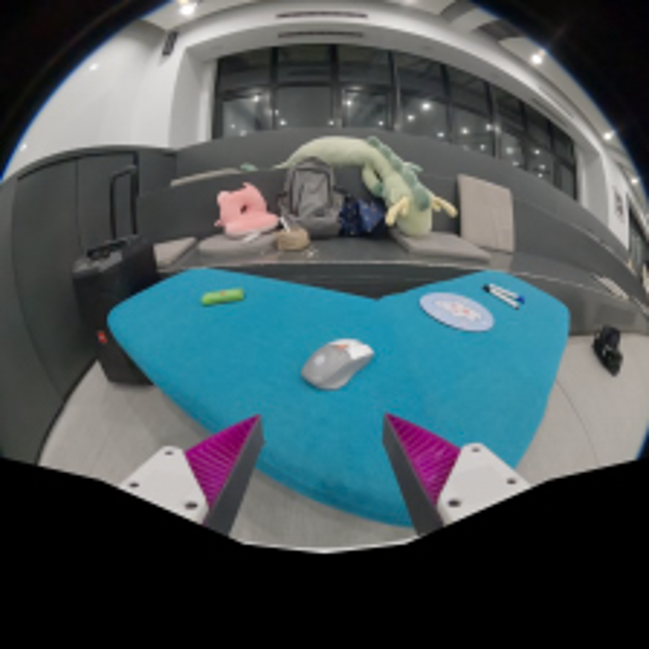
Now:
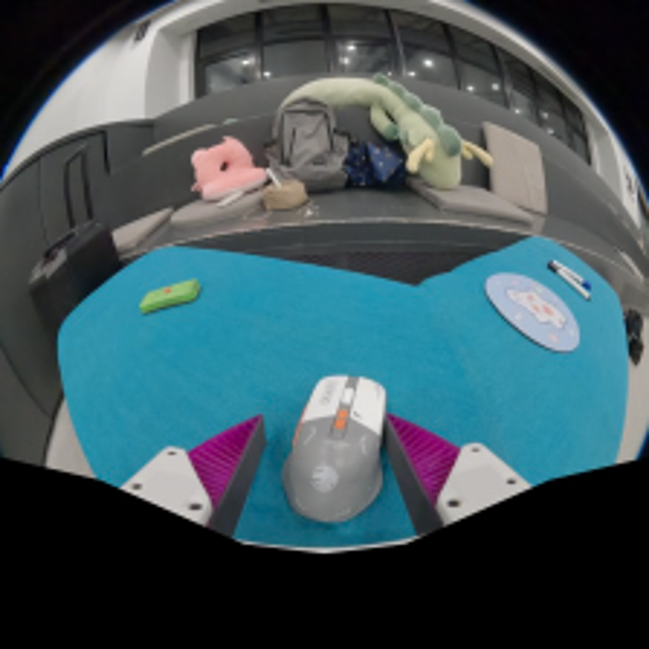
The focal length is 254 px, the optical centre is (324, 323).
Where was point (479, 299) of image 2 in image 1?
[415, 306]
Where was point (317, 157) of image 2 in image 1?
[318, 210]
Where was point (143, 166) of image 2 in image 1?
[171, 196]
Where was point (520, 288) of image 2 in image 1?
[447, 300]
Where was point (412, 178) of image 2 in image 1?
[391, 228]
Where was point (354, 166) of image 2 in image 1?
[347, 218]
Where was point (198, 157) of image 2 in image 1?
[223, 198]
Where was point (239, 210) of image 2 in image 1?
[257, 247]
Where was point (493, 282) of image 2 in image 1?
[428, 297]
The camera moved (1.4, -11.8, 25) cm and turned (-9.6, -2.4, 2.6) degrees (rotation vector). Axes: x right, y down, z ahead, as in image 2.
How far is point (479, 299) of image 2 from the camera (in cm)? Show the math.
Same point in image 1: (415, 306)
Lens distortion: too large to triangulate
Depth ~ 32.2 cm
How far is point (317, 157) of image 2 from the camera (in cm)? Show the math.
Same point in image 1: (318, 210)
Lens distortion: too large to triangulate
Depth ~ 83.4 cm
